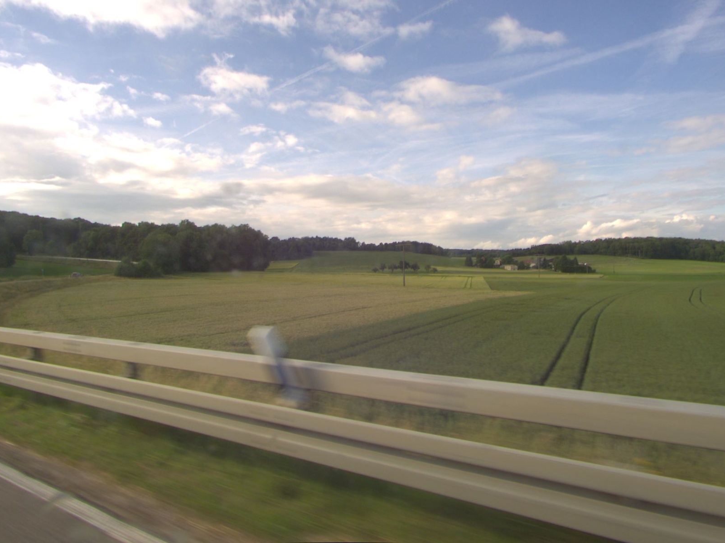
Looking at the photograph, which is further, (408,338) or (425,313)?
(425,313)

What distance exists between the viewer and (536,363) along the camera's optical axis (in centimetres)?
3232

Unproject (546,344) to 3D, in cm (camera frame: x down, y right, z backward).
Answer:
(622, 1624, -4026)

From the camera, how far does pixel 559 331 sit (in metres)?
47.8

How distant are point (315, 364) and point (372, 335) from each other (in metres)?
12.0

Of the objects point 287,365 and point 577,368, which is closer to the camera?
point 287,365

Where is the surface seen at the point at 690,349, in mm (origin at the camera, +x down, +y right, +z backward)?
(6284, 27472, -38708)

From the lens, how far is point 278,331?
45.2 meters

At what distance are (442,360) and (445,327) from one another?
49.9ft

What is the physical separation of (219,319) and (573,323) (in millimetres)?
42936

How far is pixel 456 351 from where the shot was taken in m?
35.7

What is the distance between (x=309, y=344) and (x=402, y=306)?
34.9 meters

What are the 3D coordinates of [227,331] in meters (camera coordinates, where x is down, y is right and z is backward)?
(6.18, -14.36, -46.55)

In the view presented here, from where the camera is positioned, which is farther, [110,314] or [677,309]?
[677,309]

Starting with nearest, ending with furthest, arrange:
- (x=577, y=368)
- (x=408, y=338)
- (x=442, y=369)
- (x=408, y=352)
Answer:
(x=442, y=369)
(x=577, y=368)
(x=408, y=352)
(x=408, y=338)

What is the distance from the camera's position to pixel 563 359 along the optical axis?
3453cm

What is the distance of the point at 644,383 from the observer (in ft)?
88.7

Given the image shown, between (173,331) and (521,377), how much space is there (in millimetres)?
34716

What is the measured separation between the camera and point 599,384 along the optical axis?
2739 cm

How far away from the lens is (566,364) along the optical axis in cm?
3260

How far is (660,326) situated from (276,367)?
45753mm

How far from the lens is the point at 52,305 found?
6718cm

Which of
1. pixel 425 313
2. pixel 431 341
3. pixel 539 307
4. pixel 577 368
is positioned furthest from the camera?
pixel 539 307
